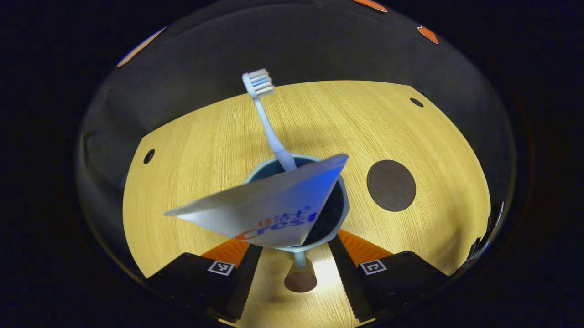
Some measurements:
how far away is the surface at column 216, row 263 from the camera in this shot
I need it in mm. Tell me briefly.
Maybe 67 mm.
